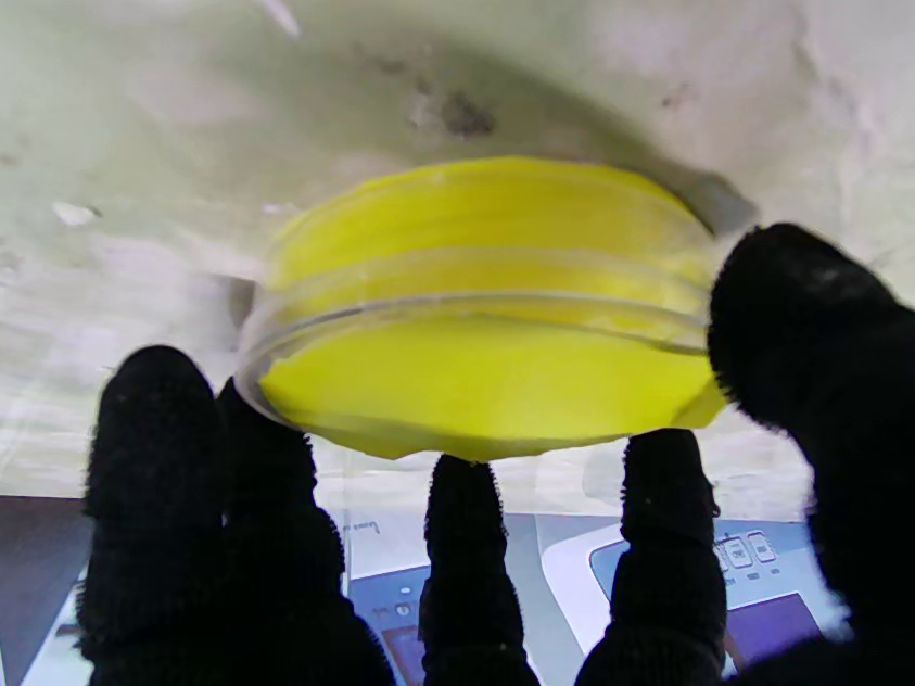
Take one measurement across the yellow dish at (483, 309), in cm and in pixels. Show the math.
Physical size: about 7.1 cm
Edges: (245, 330), (707, 289)
Apparent size = sqrt((707 - 245)^2 + (330 - 289)^2) = 464 px
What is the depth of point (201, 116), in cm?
6.9
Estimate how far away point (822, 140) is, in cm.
7.7
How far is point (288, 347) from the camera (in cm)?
9.0
